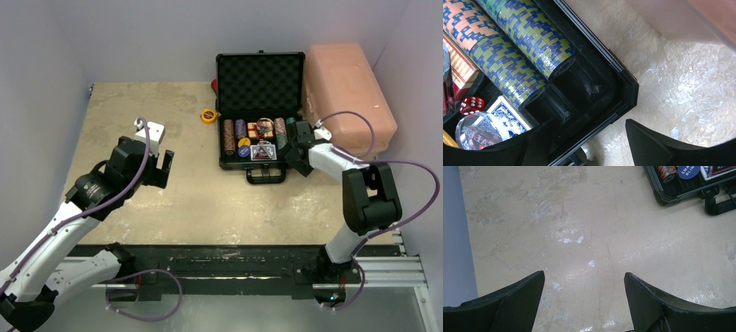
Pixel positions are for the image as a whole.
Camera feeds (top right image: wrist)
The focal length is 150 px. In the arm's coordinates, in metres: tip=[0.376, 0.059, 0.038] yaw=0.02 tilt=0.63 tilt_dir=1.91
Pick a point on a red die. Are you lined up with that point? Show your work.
Red die: at (471, 104)
Where the gripper would land, going straight down: (589, 121)
Error right in the image ≈ -0.139 m
Error up in the image ≈ 0.009 m
Image right, in the arm's axes = (cos(yaw), sin(yaw)) = (cos(0.02), sin(0.02)) = (1.000, 0.020)
Image up, in the arm's axes = (-sin(yaw), cos(yaw)) = (-0.020, 1.000)
Move = error right × image right + error up × image up = -0.139 × (1.000, 0.020) + 0.009 × (-0.020, 1.000) = (-0.139, 0.006) m
Goal = tip + move = (0.376, 0.059) + (-0.139, 0.006) = (0.237, 0.065) m
Distance to move = √((-0.139)² + 0.006²) = 0.139 m
Lined up (within 0.02 m)? 0.139 ≥ 0.02, so no
